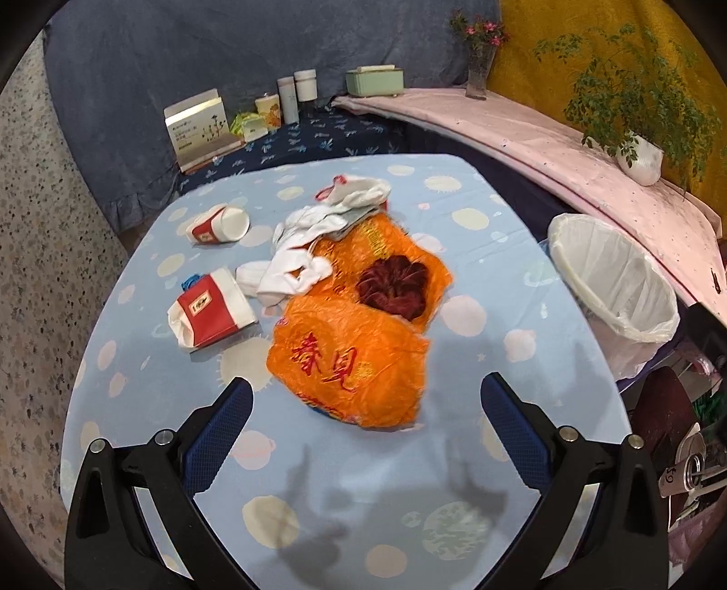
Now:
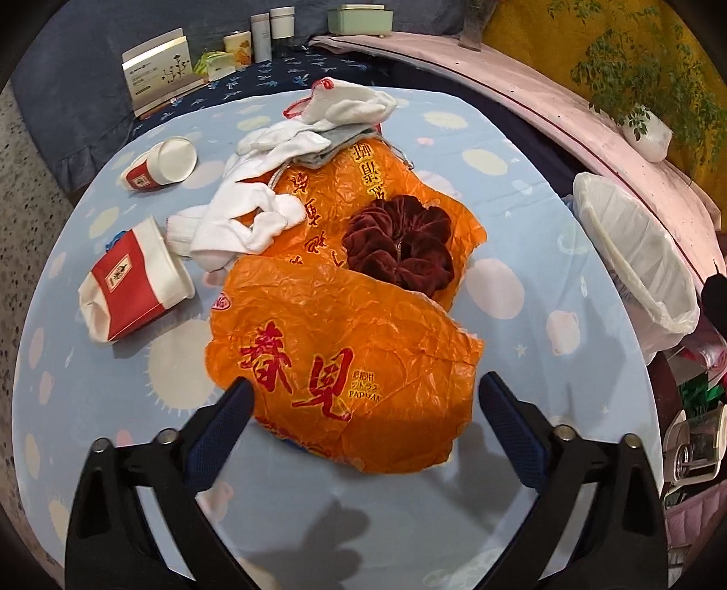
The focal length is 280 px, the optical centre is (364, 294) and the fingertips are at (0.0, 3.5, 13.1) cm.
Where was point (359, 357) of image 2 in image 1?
[362, 354]
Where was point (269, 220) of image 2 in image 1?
[309, 274]
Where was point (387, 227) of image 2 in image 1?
[383, 277]
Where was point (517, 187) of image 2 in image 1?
[494, 237]
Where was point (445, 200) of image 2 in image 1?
[428, 256]
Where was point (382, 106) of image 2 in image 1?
[380, 193]
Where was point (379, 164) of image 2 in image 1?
[382, 233]
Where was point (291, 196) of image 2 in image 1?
[323, 258]
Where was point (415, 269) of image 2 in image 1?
[399, 303]
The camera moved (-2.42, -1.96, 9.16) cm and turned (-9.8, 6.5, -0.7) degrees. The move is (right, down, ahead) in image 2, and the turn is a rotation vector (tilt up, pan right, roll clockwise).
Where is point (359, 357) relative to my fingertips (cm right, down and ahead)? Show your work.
Same point in image 1: (362, 354)
Lens distortion: small
Without the rotation = (362, 354) rotated by (9.8, -6.5, 0.7) degrees = (330, 305)
Disparity in y = 305 − 357 = -52 px
Pixels from centre = 305 − 294 = 11 px
Depth = (focal length × move down − pixels from centre × move ahead) / disparity = (280 × (-1.96) − 11 × 9.16) / (-52) = (-548.8 − 100.76) / (-52) = -649.56 / (-52) = 12.5 cm
Right of the camera = (x − centre x) × depth / focal length = (359 − 364) × 12.5 / 280 = -0.2 cm
Down from the camera = (y − centre y) × depth / focal length = (357 − 294) × 12.5 / 280 = 2.8 cm
From the fingertips = (right, down, depth) − fingertips = (-0.2, 2.8, 12.5) − (0.0, 3.5, 13.1) = (-0.2, -0.7, -0.6) cm
Between the fingers? yes
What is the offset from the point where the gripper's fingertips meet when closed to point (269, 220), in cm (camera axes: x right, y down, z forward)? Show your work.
Same point in image 1: (309, 274)
Lens distortion: small
Without the rotation = (309, 274) rotated by (9.8, -6.5, 0.7) degrees = (274, 222)
Disparity in x = 274 − 269 = 5 px, too small to triangulate
Estimated depth ≈ 14.8 cm
Right of the camera ≈ -5.4 cm
Down from the camera ≈ -4.2 cm
From the fingertips = (right, down, depth) − fingertips = (-5.4, -4.2, 14.8) − (0.0, 3.5, 13.1) = (-5.4, -7.7, 1.7) cm
Between the fingers? no
